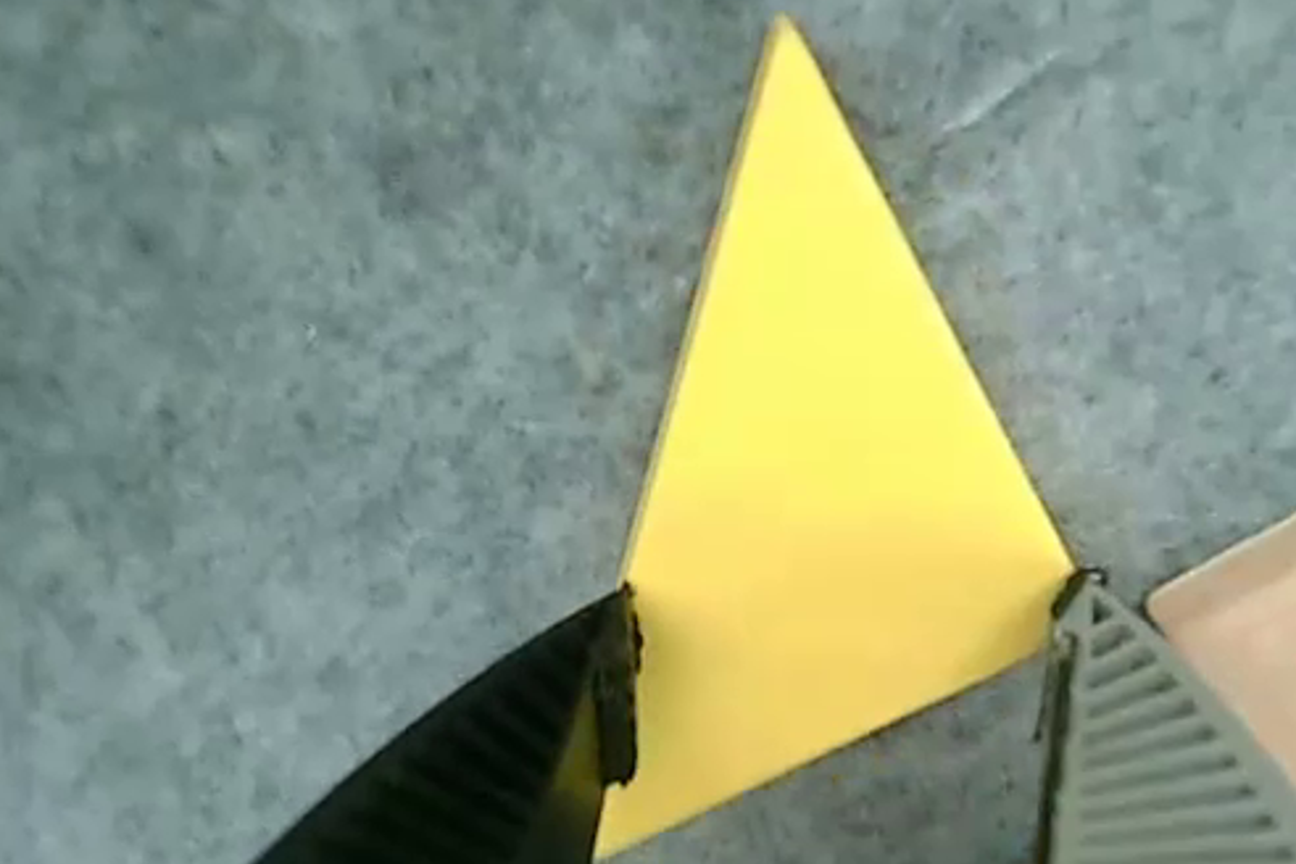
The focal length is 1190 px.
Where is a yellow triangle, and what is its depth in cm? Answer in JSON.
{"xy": [844, 557], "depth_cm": 12.4}
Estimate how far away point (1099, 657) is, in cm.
11.0
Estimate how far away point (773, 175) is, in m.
0.11
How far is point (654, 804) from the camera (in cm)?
14.0
